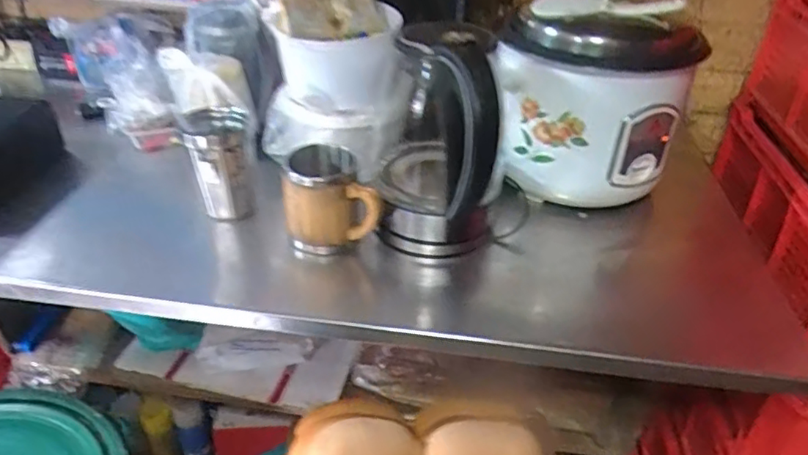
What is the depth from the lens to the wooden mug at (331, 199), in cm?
69.6
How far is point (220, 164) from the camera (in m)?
0.69
